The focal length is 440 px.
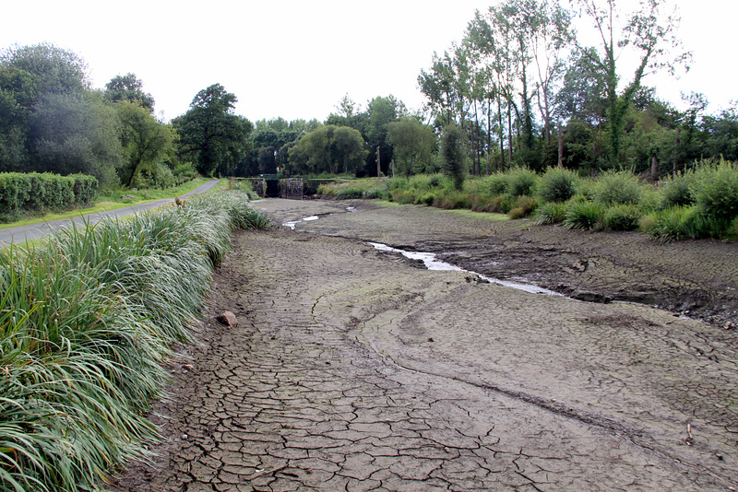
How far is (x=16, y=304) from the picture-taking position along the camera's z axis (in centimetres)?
298

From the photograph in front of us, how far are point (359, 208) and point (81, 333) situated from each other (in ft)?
91.4

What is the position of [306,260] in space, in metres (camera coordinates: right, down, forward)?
(-1.45, 0.33, 10.16)

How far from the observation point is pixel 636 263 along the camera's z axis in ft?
27.5

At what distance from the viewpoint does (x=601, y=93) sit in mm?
38438

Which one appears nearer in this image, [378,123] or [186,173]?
[186,173]

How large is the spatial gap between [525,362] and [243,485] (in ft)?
10.1

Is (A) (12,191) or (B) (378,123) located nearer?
(A) (12,191)

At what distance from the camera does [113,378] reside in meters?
3.01

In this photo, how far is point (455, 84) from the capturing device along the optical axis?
43.1 metres

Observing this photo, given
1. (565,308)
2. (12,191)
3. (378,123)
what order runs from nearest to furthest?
(565,308), (12,191), (378,123)

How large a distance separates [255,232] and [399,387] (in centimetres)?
1168

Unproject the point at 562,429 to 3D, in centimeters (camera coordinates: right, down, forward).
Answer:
(143, 136, 322)

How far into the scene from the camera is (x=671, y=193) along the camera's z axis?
1068cm

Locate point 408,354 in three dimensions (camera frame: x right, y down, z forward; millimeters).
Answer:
(432, 1195, 4801)

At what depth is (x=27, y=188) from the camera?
12.6m

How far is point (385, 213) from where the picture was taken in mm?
24312

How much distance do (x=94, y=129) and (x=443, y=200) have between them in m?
19.5

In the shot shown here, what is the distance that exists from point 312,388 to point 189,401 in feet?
3.32

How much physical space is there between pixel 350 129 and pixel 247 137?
18111 mm

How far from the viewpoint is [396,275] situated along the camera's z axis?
867cm

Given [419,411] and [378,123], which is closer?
[419,411]

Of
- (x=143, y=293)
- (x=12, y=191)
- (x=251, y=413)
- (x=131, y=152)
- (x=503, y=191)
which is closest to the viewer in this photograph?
(x=251, y=413)
